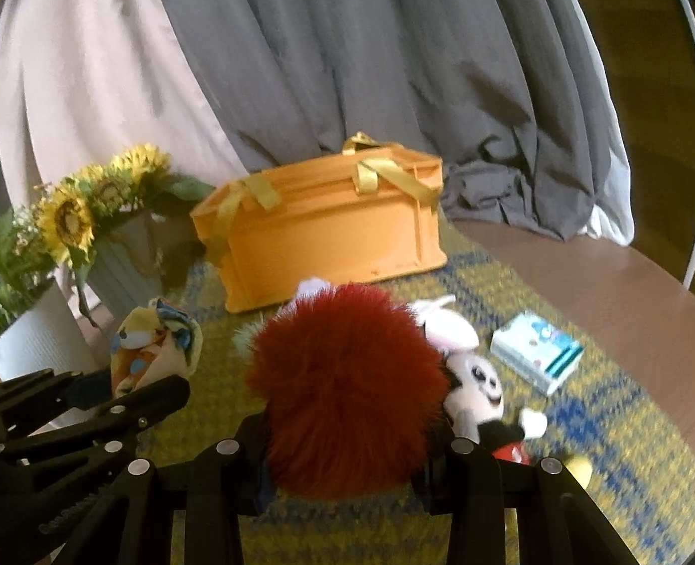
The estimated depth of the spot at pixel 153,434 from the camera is 220 millimeters.
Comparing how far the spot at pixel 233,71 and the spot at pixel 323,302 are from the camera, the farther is the spot at pixel 233,71.
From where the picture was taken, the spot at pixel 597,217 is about 403 millimeters away.
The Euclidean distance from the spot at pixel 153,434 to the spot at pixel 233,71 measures 493 millimeters.
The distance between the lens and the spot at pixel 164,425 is 229 millimeters.
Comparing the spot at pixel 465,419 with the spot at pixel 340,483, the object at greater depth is the spot at pixel 465,419.
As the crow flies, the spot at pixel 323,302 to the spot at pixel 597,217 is 555 millimeters.
